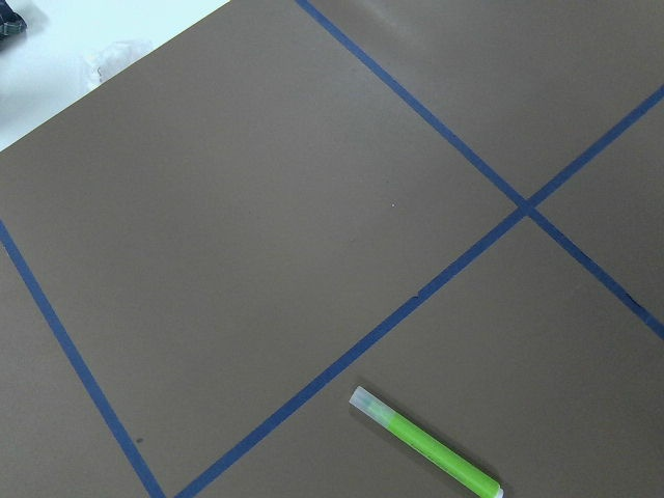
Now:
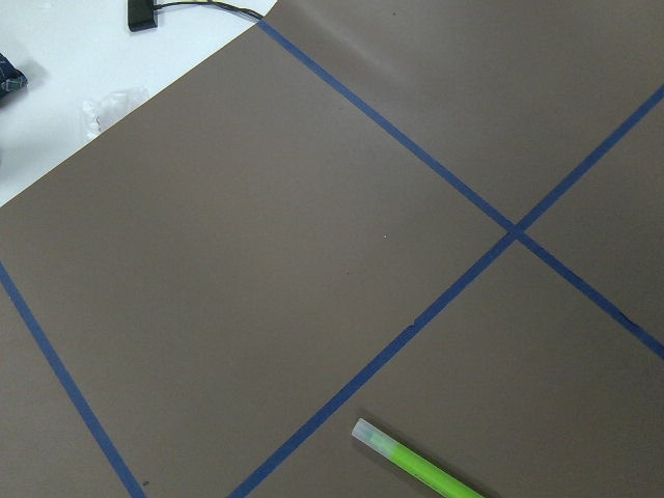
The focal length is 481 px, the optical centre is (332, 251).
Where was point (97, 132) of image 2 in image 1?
[97, 82]
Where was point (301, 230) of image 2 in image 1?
[307, 194]
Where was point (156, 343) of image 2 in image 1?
[153, 301]
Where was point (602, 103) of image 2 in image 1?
[623, 80]
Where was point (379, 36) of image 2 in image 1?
out of view
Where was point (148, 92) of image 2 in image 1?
[153, 43]
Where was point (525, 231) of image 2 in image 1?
[536, 207]
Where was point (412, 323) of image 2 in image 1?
[416, 294]
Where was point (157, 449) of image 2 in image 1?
[151, 407]
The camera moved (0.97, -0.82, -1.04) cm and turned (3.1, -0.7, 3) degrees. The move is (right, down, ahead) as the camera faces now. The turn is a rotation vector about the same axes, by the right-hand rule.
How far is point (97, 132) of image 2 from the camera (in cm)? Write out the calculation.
In image 1: (97, 82)
Lens distortion: small
Without the rotation = (97, 82) rotated by (-3.1, 0.7, -3) degrees = (100, 124)
Parallax in y = 124 − 132 = -8 px, too small to triangulate
Depth ≈ 67.5 cm
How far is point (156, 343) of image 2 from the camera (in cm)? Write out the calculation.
In image 1: (153, 301)
Lens distortion: small
Without the rotation = (153, 301) rotated by (-3.1, 0.7, -3) degrees = (162, 336)
Parallax in y = 336 − 343 = -7 px, too small to triangulate
Depth ≈ 45.4 cm
